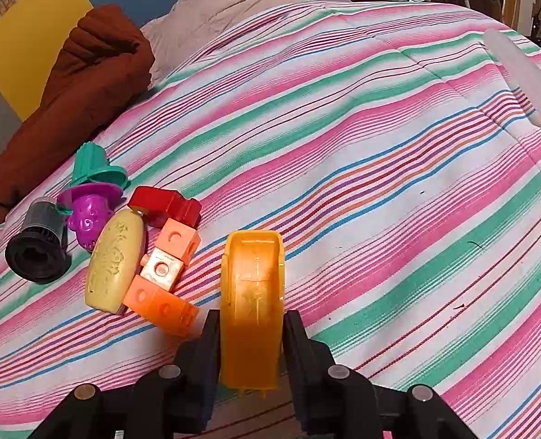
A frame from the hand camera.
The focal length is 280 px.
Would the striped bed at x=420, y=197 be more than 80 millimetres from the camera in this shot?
yes
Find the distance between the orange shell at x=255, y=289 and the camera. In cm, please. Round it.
11
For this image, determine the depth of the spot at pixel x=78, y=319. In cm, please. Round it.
17
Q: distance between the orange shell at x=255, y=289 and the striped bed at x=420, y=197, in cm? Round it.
11
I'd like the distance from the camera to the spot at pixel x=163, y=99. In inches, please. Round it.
11
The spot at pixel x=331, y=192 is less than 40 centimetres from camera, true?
yes
